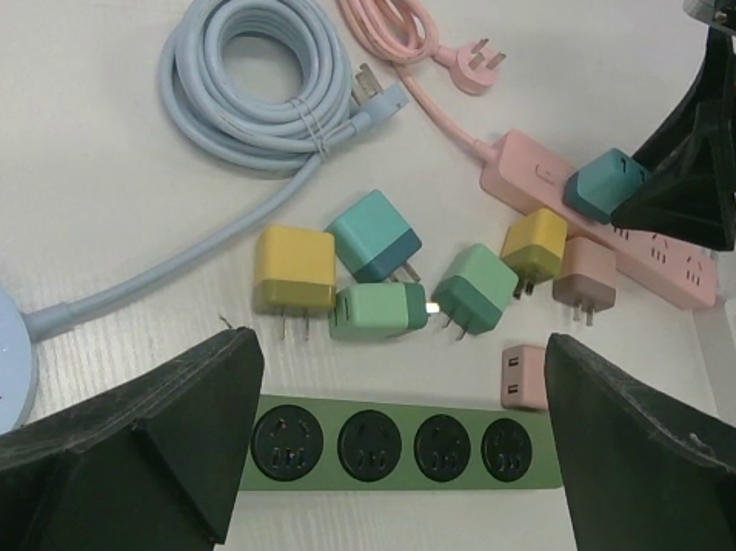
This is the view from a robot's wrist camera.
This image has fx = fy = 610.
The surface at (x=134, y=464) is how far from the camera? 8.9cm.
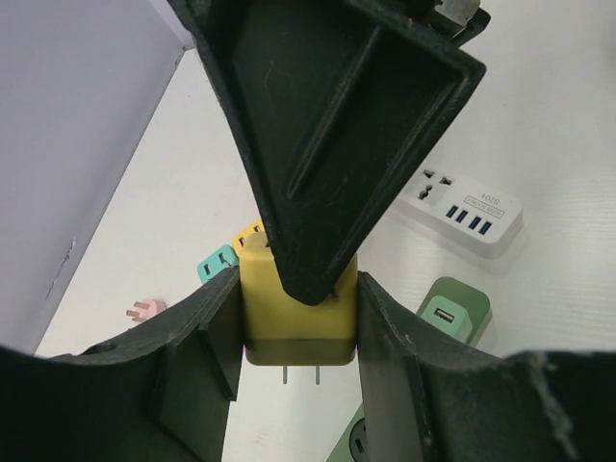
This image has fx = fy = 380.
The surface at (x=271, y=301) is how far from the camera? 12.5cm.
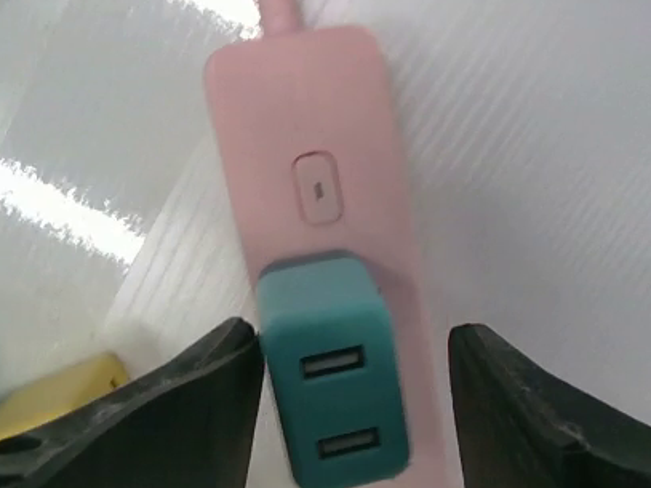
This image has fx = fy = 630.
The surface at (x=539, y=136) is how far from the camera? 18.5cm.
